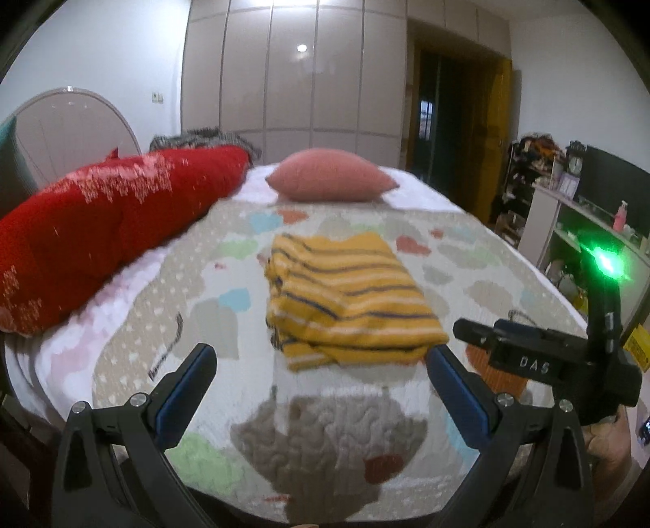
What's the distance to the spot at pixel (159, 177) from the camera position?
Around 453 millimeters
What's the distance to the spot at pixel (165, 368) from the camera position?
Around 235 millimeters
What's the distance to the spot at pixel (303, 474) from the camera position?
Around 180 millimeters
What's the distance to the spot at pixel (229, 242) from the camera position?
Around 526 millimeters
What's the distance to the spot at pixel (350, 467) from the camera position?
Around 185 millimeters
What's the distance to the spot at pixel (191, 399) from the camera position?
Around 83 millimeters
